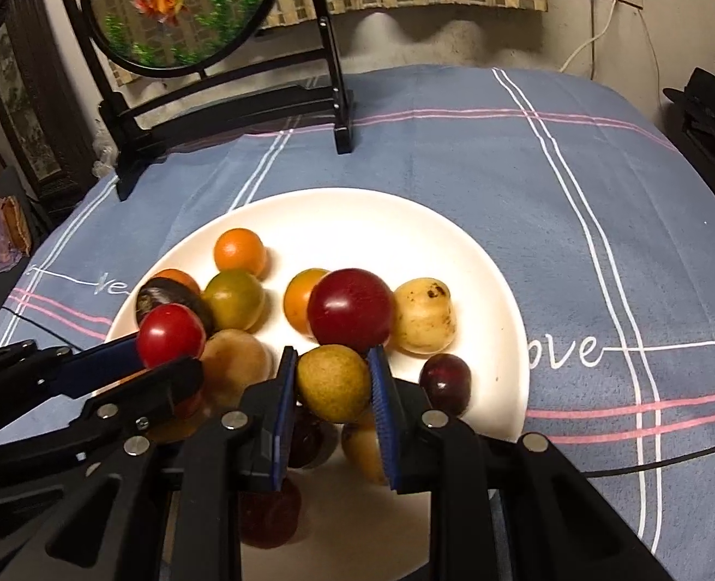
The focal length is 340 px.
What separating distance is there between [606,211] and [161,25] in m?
0.521

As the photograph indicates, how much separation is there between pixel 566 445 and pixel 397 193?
224 mm

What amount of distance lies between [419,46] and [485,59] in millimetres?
200

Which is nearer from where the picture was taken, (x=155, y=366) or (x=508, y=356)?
(x=155, y=366)

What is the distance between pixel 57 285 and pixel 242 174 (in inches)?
10.66

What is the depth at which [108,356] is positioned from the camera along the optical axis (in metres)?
0.114

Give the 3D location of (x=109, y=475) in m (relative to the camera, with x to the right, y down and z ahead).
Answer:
(-0.054, 0.043, 0.051)

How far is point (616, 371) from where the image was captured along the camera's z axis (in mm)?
144

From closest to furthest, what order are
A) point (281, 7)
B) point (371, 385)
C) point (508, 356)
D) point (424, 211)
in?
point (371, 385)
point (508, 356)
point (424, 211)
point (281, 7)

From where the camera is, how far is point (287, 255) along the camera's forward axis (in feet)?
0.779

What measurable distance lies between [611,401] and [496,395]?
2.96 inches

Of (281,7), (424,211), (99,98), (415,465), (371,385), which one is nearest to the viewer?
(415,465)

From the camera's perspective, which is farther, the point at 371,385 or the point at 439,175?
the point at 439,175

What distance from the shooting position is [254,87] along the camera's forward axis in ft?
3.023

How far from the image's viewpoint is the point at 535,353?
0.547 ft

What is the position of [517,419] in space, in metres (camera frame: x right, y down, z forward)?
(0.067, 0.054, 0.122)

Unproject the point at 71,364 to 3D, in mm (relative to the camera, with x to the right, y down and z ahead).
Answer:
(-115, 33, 97)

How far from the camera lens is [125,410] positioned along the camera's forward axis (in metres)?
0.085

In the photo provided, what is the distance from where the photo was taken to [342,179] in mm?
309

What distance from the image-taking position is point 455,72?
41.5cm

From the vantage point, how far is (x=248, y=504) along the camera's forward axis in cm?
11.0

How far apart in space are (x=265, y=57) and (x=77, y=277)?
91.5cm
